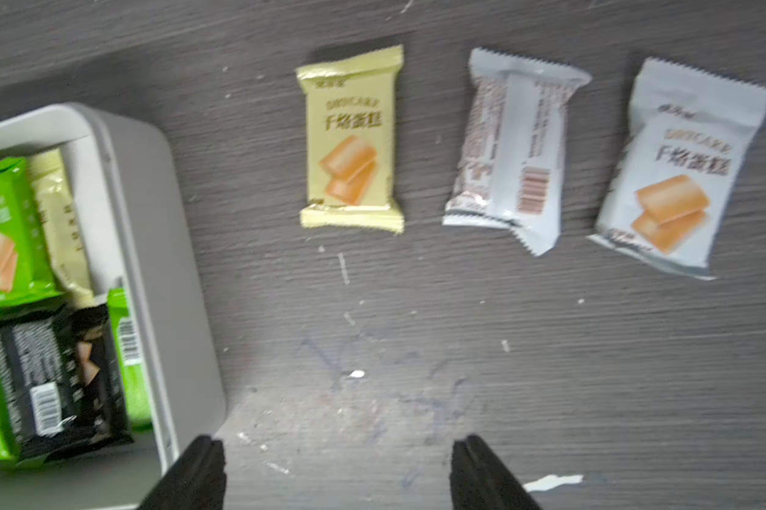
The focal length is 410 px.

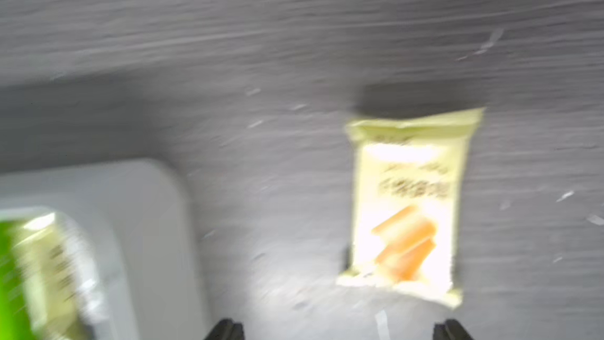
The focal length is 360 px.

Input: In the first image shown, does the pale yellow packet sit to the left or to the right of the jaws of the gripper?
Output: Left
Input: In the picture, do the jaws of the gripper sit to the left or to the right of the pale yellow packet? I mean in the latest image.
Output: Left
